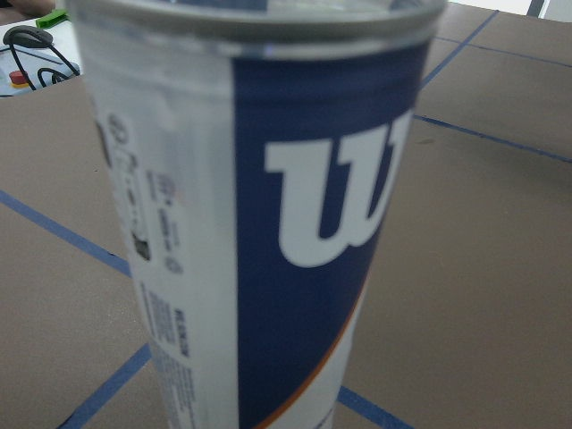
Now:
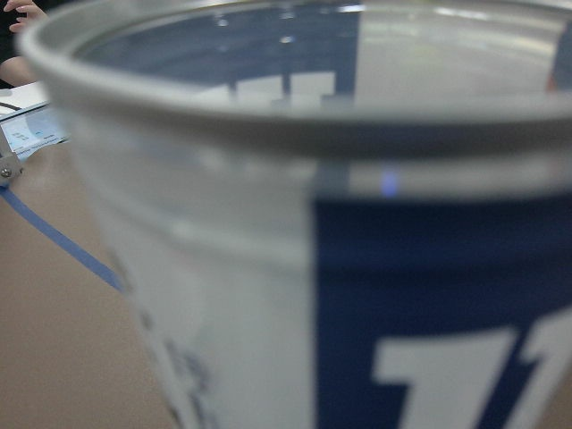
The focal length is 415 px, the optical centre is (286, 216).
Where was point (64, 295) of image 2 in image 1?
[2, 240]
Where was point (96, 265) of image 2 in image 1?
[32, 214]
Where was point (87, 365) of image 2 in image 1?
[31, 299]
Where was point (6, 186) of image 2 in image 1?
out of view
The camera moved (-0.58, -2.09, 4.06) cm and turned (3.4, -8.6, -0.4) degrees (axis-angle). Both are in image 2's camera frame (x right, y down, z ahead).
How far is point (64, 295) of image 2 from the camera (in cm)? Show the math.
In image 1: (2, 240)
Lens distortion: small
With the camera's turn undone = (2, 240) rotated by (-3.4, 8.6, 0.4) degrees = (84, 260)
Disparity in y = 260 - 295 = -35 px
Pixels from centre = 260 - 216 = 44 px
Depth = (focal length * move down - pixels from centre * move ahead) / disparity = (415 * (-2.09) - 44 * 4.06) / (-35) = (-867.35 - 178.64) / (-35) = -1045.99 / (-35) = 29.9 cm
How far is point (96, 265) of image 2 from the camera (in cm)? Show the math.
In image 1: (32, 214)
Lens distortion: small
With the camera's turn undone = (32, 214) rotated by (-3.4, 8.6, 0.4) degrees = (111, 236)
Disparity in y = 236 - 265 = -29 px
Pixels from centre = 236 - 216 = 20 px
Depth = (focal length * move down - pixels from centre * move ahead) / disparity = (415 * (-2.09) - 20 * 4.06) / (-29) = (-867.35 - 81.2) / (-29) = -948.55 / (-29) = 32.7 cm
